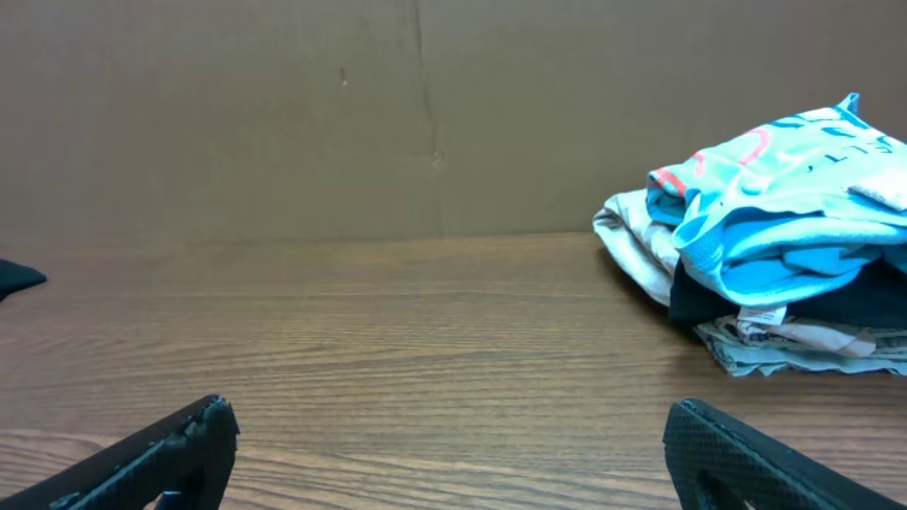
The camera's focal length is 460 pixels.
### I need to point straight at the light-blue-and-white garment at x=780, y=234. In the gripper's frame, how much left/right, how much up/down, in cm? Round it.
20 right, then 4 down

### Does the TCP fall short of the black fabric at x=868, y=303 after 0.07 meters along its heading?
Yes

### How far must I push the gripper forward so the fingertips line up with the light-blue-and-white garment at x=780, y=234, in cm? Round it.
19

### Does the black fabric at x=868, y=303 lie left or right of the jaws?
right

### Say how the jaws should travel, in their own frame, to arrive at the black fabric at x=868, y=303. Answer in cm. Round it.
26 right, then 8 down, then 18 forward

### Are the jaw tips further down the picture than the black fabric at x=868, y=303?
Yes

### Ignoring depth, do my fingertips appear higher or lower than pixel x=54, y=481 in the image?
Higher

